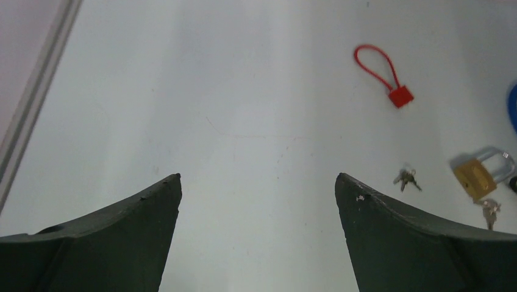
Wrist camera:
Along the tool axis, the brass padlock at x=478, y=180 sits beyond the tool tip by 140 mm.
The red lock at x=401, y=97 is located 393 mm from the end effector's fingertips.
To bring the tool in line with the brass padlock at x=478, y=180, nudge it right.
